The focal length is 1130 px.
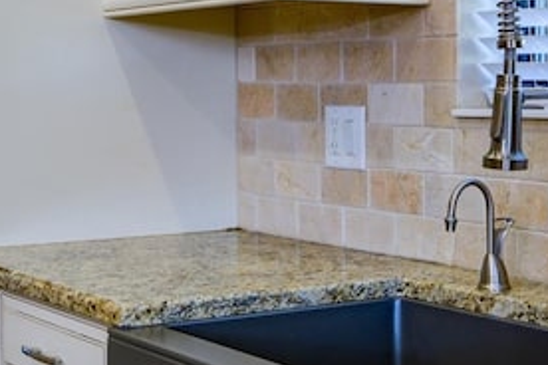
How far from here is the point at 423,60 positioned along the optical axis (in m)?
1.95

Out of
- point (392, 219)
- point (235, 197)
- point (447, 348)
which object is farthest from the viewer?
point (235, 197)

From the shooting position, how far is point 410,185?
1984 millimetres

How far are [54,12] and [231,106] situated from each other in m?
0.45

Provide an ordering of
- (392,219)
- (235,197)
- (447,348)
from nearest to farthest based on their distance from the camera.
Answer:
(447,348), (392,219), (235,197)

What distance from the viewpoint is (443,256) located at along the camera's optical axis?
192 centimetres

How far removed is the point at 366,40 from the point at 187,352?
0.84 metres

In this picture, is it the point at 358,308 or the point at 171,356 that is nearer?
the point at 171,356

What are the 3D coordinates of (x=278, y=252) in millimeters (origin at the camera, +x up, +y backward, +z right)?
(-127, -2065, 9)

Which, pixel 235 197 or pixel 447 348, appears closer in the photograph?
pixel 447 348

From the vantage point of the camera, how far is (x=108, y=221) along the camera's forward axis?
223 cm

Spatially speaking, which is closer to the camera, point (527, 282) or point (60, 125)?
point (527, 282)

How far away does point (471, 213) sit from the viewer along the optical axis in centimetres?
187

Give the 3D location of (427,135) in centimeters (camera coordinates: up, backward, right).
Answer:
(8, -195, 26)

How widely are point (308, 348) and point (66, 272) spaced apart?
416 mm

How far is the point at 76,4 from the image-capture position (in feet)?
7.07

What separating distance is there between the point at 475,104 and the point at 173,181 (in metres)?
0.71

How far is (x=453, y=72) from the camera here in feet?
6.21

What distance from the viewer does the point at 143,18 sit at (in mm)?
2230

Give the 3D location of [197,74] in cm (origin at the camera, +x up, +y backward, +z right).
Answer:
(23, -234, -16)

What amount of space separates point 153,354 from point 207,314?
160 mm

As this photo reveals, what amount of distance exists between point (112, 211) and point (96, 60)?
0.30 metres

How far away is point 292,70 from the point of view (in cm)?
225
